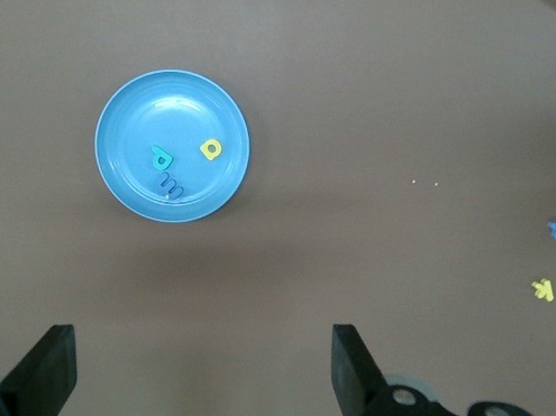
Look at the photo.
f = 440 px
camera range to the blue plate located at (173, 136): 57.2cm.
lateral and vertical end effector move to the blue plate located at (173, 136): Left 6.8cm, then up 7.0cm.
